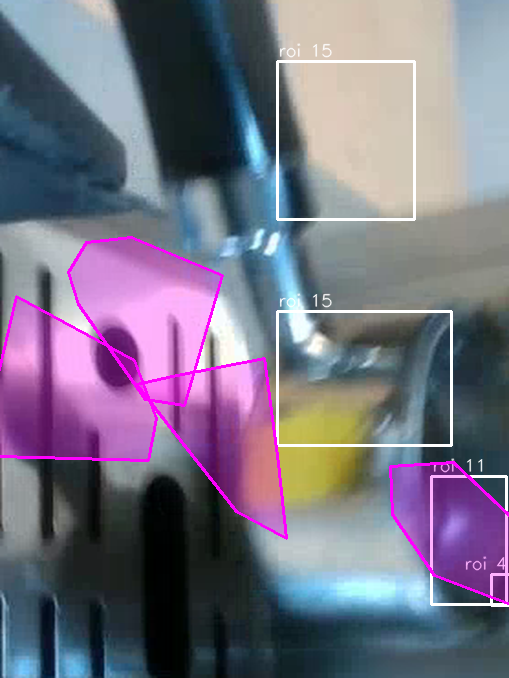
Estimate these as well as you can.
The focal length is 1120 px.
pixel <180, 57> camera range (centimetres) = 22
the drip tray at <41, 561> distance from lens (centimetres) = 26
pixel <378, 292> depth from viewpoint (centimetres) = 33
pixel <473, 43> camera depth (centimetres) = 94
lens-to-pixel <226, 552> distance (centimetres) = 32
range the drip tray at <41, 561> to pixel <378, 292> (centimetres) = 13
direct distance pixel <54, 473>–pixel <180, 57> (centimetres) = 11
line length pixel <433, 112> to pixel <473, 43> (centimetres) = 23
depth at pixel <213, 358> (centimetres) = 34
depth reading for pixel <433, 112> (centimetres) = 74
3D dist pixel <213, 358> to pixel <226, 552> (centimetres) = 6
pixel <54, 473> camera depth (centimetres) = 27
